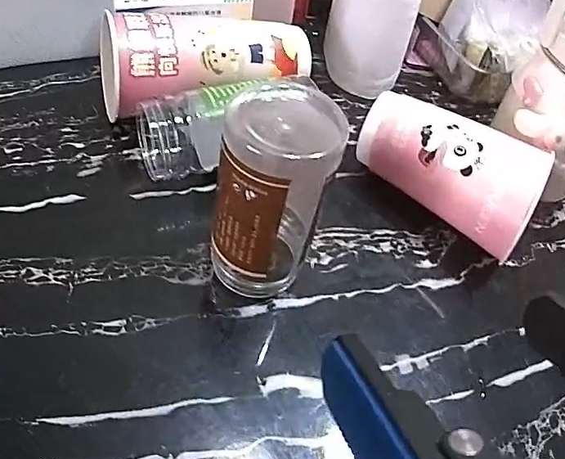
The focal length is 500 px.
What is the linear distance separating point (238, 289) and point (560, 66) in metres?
0.289

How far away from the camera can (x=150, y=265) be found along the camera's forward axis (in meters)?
0.310

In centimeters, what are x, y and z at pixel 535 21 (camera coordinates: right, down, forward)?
(22.7, -16.5, 36.6)

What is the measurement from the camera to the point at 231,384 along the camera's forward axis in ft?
0.895

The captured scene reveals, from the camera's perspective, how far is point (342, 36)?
1.425 ft

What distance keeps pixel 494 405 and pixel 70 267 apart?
0.944 feet

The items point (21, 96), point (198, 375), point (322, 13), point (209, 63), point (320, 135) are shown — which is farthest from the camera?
point (322, 13)

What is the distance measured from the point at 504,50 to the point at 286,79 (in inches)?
7.97

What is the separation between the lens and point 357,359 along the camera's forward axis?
0.363 feet

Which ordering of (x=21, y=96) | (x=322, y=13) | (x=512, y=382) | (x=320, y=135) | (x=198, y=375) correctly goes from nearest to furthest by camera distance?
1. (x=320, y=135)
2. (x=198, y=375)
3. (x=512, y=382)
4. (x=21, y=96)
5. (x=322, y=13)

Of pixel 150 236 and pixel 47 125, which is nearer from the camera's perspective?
pixel 150 236

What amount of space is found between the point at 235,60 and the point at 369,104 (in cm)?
14.7

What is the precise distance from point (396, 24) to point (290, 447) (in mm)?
340

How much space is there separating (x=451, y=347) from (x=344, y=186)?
14.5cm

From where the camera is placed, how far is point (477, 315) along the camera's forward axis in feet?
1.090

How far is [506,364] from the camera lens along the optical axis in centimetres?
31.2

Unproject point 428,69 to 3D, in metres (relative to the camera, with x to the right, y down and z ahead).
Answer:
(0.166, -0.167, 0.515)

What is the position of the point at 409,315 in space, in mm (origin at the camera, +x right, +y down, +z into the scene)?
(85, 56, 322)

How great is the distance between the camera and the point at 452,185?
32.9cm

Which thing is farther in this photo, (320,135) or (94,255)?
(94,255)

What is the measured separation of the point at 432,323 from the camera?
0.321 metres

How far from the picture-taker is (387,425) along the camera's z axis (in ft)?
0.298

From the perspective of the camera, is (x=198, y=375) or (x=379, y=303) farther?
(x=379, y=303)
